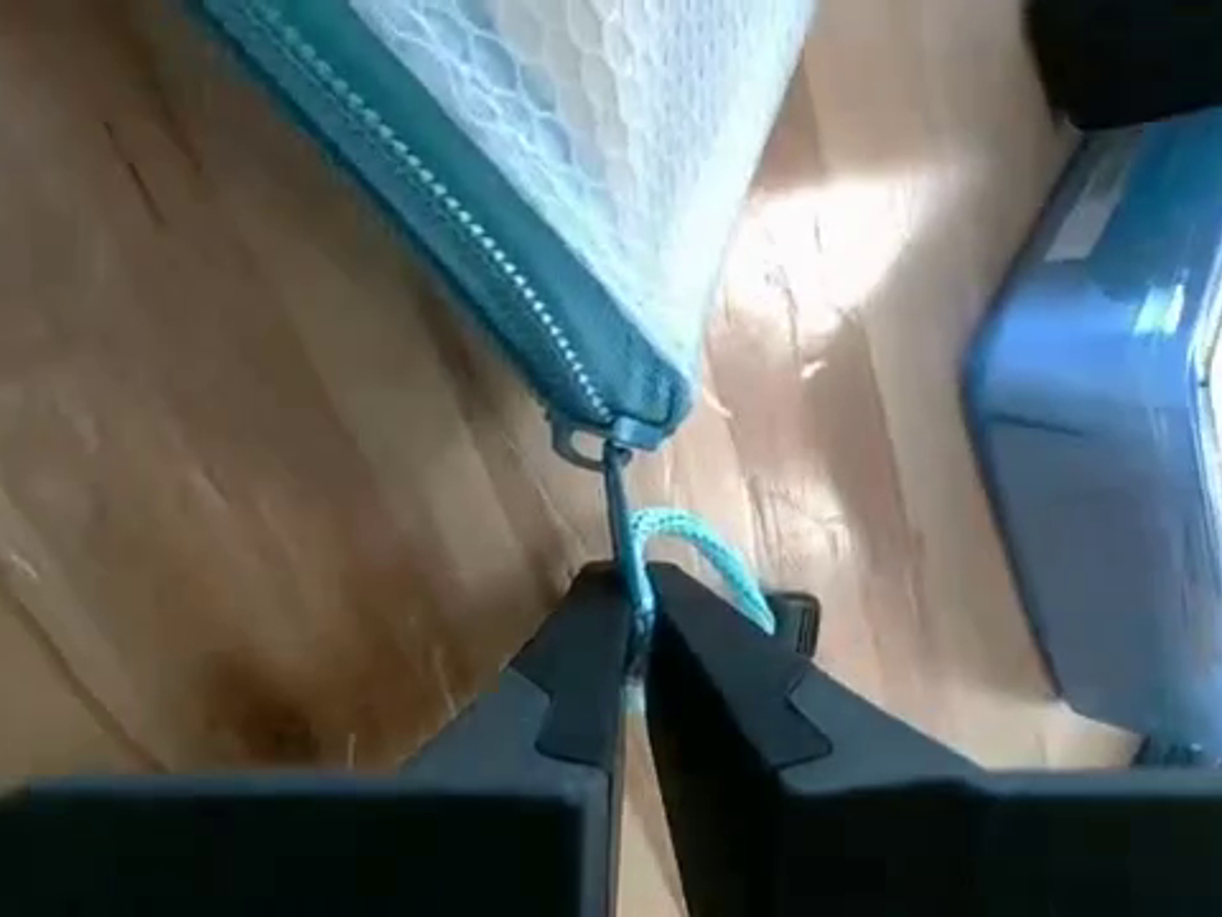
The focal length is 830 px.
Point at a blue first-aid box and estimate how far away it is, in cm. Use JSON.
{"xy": [1151, 360], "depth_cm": 16.1}
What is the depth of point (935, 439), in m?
0.18
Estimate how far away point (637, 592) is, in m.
0.09
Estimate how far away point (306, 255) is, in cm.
8.2
